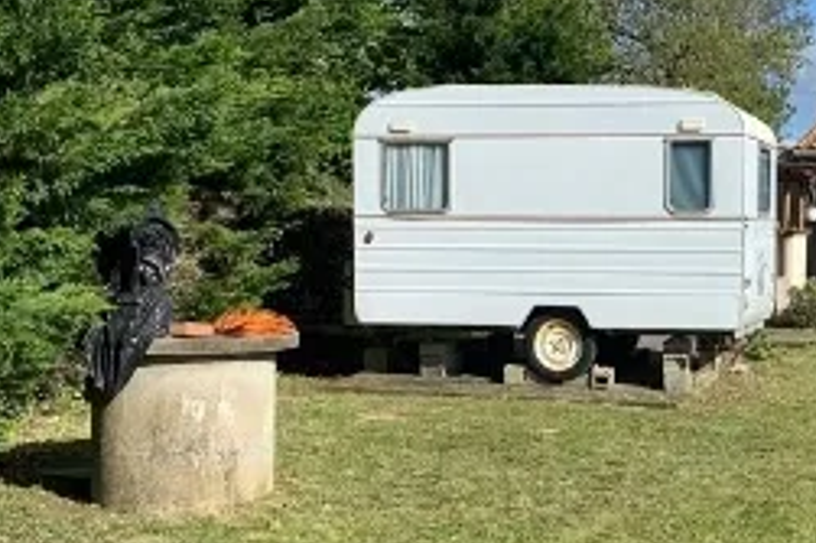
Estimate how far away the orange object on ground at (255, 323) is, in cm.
791.8
